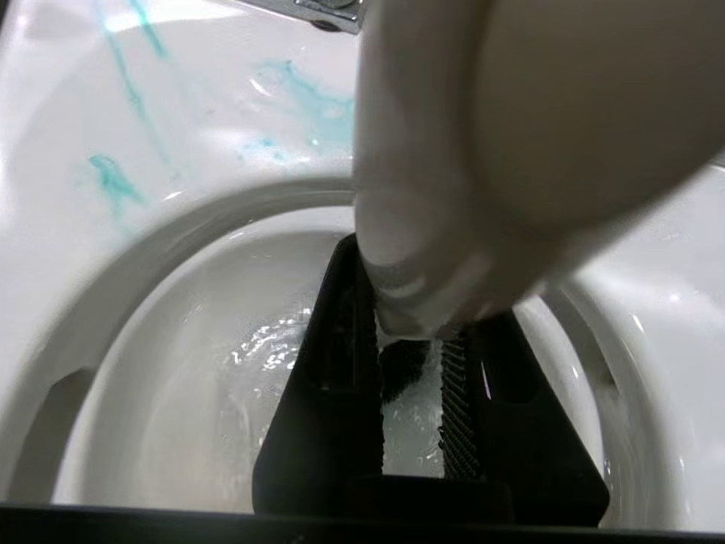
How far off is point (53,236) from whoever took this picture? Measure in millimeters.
192 millimeters
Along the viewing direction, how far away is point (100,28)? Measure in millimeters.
191 millimeters
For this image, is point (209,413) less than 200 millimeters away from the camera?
no
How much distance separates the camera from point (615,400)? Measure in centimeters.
22.3 centimeters
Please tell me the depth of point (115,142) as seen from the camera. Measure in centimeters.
19.2 centimeters
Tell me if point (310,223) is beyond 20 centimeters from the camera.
yes
